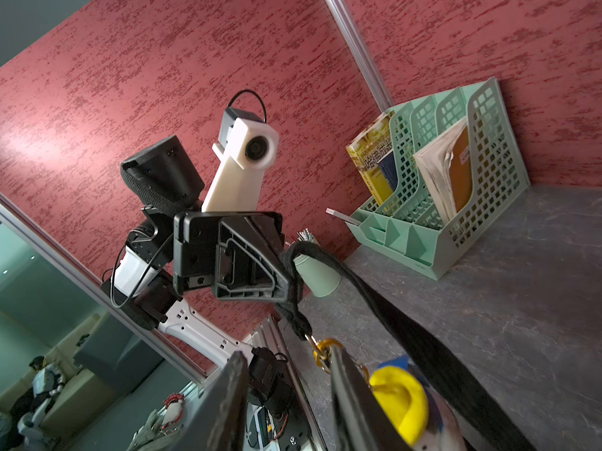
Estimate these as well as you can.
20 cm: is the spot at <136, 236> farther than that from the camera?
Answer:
yes
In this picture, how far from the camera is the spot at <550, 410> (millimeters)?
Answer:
Approximately 356 mm.
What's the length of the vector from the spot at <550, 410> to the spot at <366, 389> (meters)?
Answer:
I get 0.453 m.
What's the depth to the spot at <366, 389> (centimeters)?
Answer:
The spot at <366, 389> sits about 7.4 cm away.
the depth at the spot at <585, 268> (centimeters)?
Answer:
About 45.0 cm from the camera.
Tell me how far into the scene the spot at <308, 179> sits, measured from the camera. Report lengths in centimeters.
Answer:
Approximately 83.3 cm.
